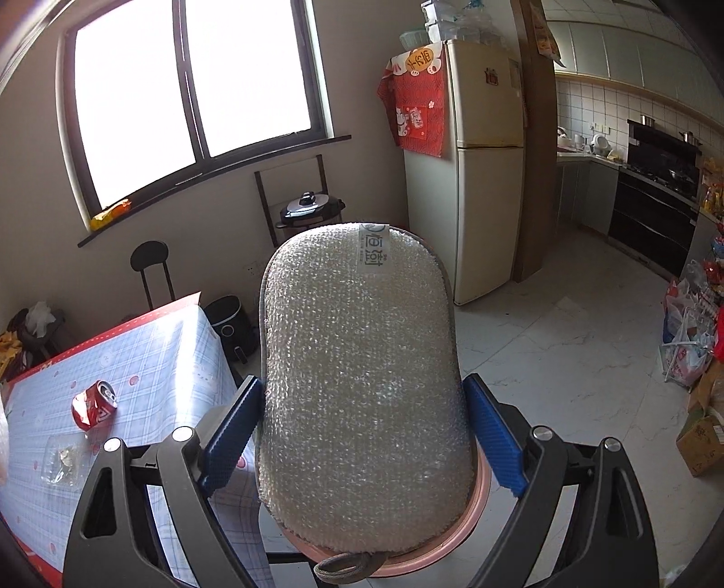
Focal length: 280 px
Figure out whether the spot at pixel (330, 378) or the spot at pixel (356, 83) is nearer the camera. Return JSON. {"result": "spot at pixel (330, 378)"}
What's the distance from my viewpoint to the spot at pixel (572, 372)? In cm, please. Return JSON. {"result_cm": 101}
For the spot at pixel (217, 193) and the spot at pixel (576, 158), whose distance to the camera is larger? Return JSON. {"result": "spot at pixel (576, 158)"}
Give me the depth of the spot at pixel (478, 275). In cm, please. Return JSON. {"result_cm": 141}
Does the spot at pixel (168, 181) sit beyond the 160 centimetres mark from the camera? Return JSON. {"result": false}
